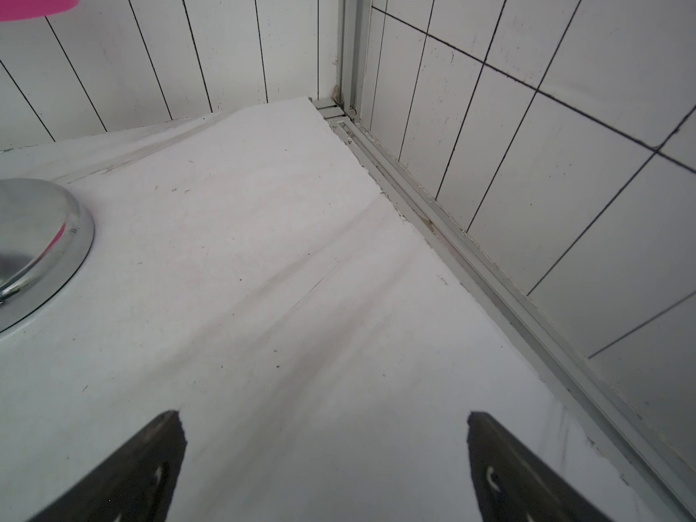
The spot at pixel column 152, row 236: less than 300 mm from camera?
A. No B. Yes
B

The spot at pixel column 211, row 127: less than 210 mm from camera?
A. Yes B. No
B

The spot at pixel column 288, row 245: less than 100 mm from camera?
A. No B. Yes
A

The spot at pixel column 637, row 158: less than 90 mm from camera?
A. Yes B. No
B

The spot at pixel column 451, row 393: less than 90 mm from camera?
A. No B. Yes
A

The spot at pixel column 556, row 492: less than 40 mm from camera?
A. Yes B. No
B

